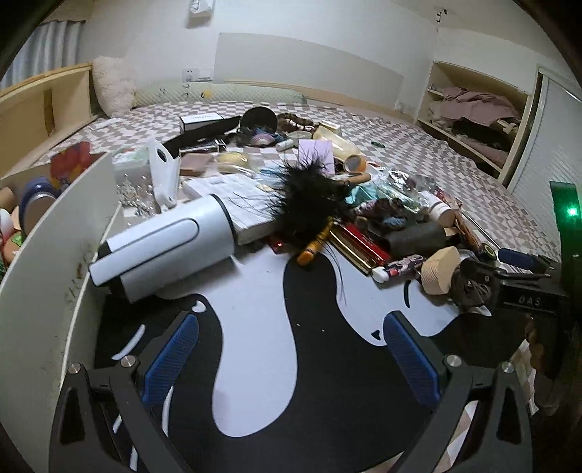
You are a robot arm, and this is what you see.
Does the black feather duster at (305, 196) lie beyond 4.3 in of the camera? Return JSON. -> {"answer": true}
Depth-wise, which is further back, the book at (236, 203) or pixel (152, 367)? Return JSON. -> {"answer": "book at (236, 203)"}
Which sits in front relative to the camera, pixel (333, 417) or pixel (354, 372)? Return JSON. -> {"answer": "pixel (333, 417)"}
i need the depth for the black-and-white mat at (254, 327)
Measure in inches. Roughly is fine. Return JSON. -> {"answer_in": 7}
Pixel (429, 217) is less than 20 in from camera, true? Return JSON. -> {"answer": true}
Pixel (377, 347) is how far from the camera, in inches? Roughly is fine. Return JSON. -> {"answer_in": 7}
What's the camera depth reading for pixel (427, 414), in inches? Roughly is fine. Return JSON. -> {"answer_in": 5}
